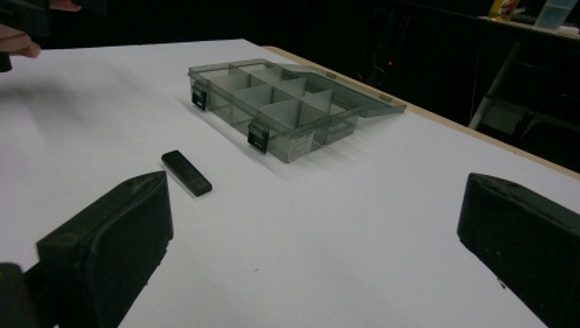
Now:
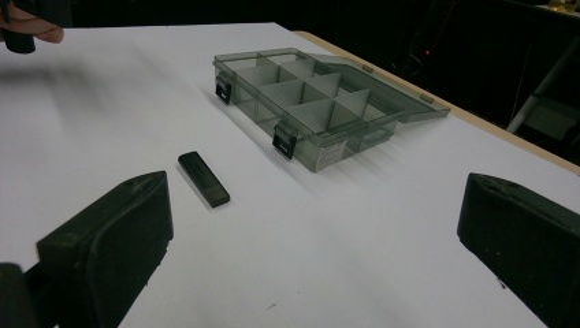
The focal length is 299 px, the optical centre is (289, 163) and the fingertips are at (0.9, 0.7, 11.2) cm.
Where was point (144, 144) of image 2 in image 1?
[126, 147]
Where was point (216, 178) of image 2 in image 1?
[198, 171]
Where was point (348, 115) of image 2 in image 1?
[315, 113]
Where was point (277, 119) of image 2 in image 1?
[250, 119]
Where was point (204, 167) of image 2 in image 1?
[186, 163]
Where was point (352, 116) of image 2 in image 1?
[319, 114]
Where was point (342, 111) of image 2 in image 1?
[309, 109]
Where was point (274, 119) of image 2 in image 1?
[247, 121]
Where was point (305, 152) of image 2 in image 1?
[278, 146]
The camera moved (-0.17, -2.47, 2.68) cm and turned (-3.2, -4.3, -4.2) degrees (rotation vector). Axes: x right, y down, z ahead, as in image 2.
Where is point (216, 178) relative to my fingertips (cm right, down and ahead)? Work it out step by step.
Same point in image 1: (198, 171)
Lens distortion: small
Corrected for the turn = (198, 171) rotated by (3.2, 4.3, 4.2) degrees = (222, 149)
Shift in y = 149 - 178 = -29 px
Pixels from centre = 149 - 163 = -14 px
Depth = (focal length * move down - pixels from centre * move ahead) / shift = (299 * (-2.47) - (-14) * 2.68) / (-29) = (-738.53 - (-37.52)) / (-29) = -701.01 / (-29) = 24.2 cm
Right of the camera = (x - centre x) * depth / focal length = (216 - 289) * 24.2 / 299 = -5.9 cm
Down from the camera = (y - centre y) * depth / focal length = (178 - 163) * 24.2 / 299 = 1.2 cm
From the fingertips = (right, down, depth) - fingertips = (-5.9, 1.2, 24.2) - (0.9, 0.7, 11.2) = (-6.8, 0.5, 13.0) cm
Would closing now pinch that exact spot? no
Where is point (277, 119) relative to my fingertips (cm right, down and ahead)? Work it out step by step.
Same point in image 1: (250, 119)
Lens distortion: small
Corrected for the turn = (250, 119) rotated by (3.2, 4.3, 4.2) degrees = (276, 100)
Shift in y = 100 - 119 = -19 px
Pixels from centre = 100 - 163 = -63 px
Depth = (focal length * move down - pixels from centre * move ahead) / shift = (299 * (-2.47) - (-63) * 2.68) / (-19) = (-738.53 - (-168.84)) / (-19) = -569.69 / (-19) = 30.0 cm
Right of the camera = (x - centre x) * depth / focal length = (277 - 289) * 30.0 / 299 = -1.2 cm
Down from the camera = (y - centre y) * depth / focal length = (119 - 163) * 30.0 / 299 = -4.4 cm
From the fingertips = (right, down, depth) - fingertips = (-1.2, -4.4, 30.0) - (0.9, 0.7, 11.2) = (-2.1, -5.1, 18.8) cm
Would closing now pinch that exact spot? no
